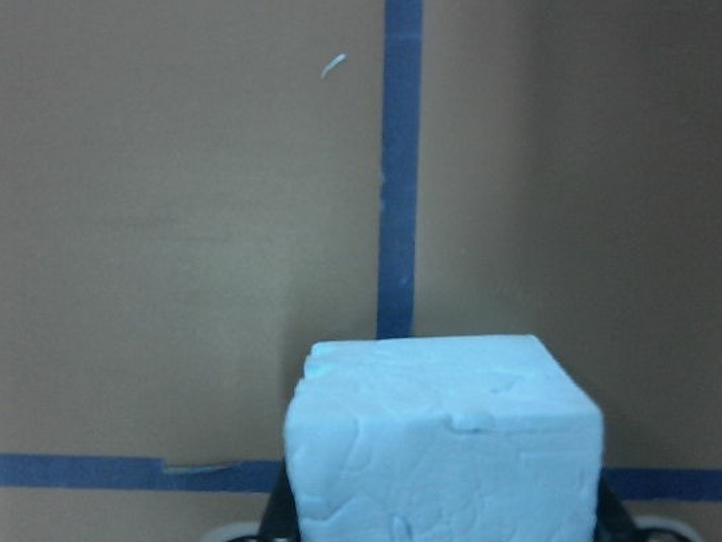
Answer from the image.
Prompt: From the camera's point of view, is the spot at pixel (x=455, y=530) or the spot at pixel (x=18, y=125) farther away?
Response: The spot at pixel (x=18, y=125).

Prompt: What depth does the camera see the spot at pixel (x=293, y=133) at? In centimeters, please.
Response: Approx. 17 cm.

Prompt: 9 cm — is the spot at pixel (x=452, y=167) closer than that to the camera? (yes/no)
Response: No.

